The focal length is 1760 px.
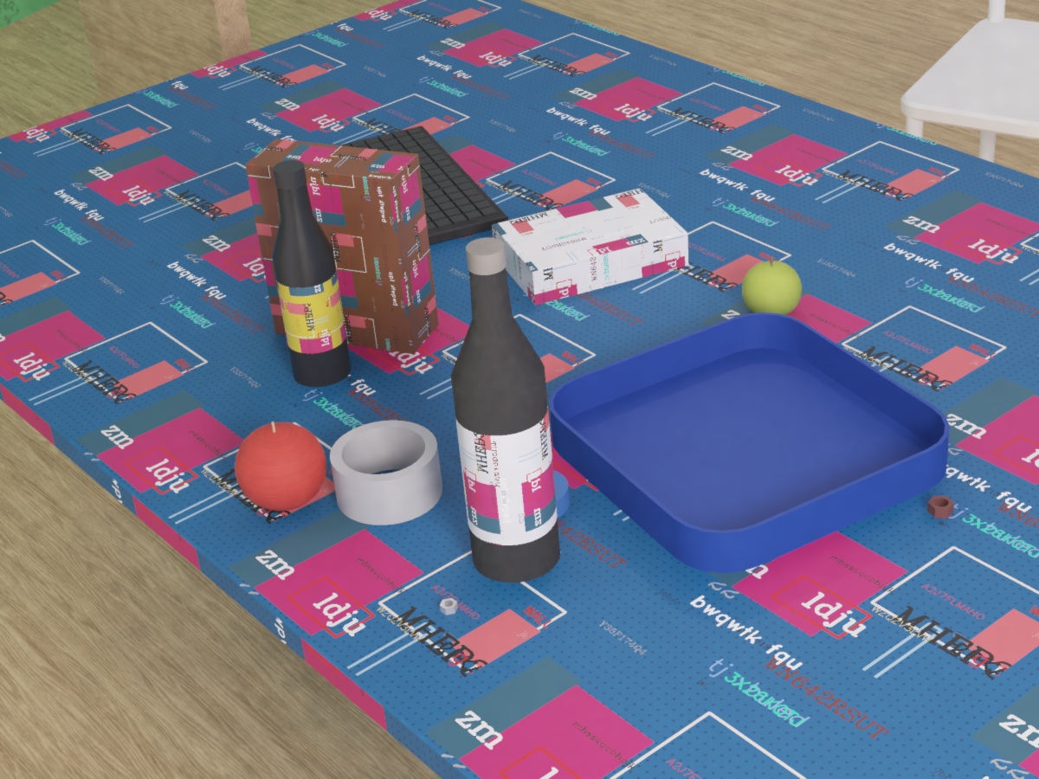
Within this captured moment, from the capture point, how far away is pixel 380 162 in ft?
5.738

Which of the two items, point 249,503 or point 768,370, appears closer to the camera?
point 249,503

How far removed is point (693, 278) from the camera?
1908 millimetres

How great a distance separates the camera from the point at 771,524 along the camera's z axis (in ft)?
4.805

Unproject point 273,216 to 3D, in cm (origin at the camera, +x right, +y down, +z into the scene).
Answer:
(-25.2, -17.6, 179.5)

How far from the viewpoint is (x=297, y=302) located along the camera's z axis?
172.8 centimetres

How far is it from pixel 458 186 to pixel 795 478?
70.2 cm

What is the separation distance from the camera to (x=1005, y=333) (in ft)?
5.778

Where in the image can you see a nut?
(448, 606)

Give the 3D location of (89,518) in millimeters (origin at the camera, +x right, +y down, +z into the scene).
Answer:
(-698, 209, 2853)

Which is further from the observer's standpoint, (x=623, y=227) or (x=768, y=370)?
(x=623, y=227)

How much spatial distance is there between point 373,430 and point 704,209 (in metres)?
0.604

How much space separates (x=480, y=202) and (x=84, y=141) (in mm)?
622

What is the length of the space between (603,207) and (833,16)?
2690 mm

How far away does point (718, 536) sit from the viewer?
1.455 metres

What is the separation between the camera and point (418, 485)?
156.2 centimetres

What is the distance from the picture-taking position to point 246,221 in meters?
2.115

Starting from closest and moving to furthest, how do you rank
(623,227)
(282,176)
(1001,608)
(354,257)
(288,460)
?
(1001,608) < (288,460) < (282,176) < (354,257) < (623,227)

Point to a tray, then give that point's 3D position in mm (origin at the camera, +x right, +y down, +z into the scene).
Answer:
[747,440], at (212, 47, 1633)
